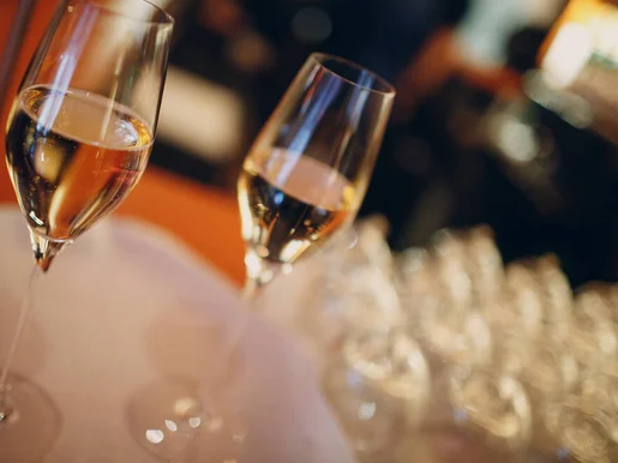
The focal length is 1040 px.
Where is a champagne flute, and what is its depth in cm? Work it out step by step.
Position in the image: (280, 227)
Opposite edges: (172, 461), (355, 65)
Size in the image = √((355 - 172)² + (461 - 65)²) = 436 px
True size ≈ 22.9 cm
Depth = focal length × true size / size in the image = 1040 × 22.9 / 436 = 54.6 cm
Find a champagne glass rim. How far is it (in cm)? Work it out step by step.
Position in the image: (355, 66)
Opposite edges: (311, 54), (395, 92)
Size in the image = √((395 - 311)² + (92 - 54)²) = 92 px
True size ≈ 4.9 cm
Depth = focal length × true size / size in the image = 1040 × 4.9 / 92 = 55.4 cm
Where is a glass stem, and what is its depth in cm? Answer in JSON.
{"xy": [0, 392], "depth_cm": 47.6}
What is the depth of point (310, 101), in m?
0.539
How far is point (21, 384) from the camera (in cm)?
49.4
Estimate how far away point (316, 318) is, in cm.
71.0
